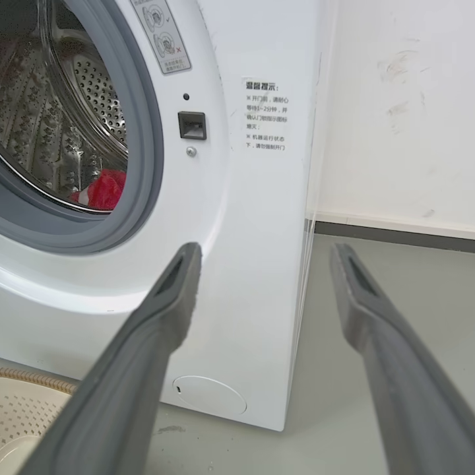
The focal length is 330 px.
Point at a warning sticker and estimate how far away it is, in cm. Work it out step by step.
Position in the image: (266, 101)
Opposite edges: (265, 80), (265, 151)
Apparent size = 151 - 80 = 71 px
Real size ≈ 4.8 cm
Depth = focal length · real size / apparent size = 330 · 4.8 / 71 = 22.3 cm
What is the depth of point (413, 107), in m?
0.743
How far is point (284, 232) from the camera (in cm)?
28.2
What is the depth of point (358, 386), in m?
0.581
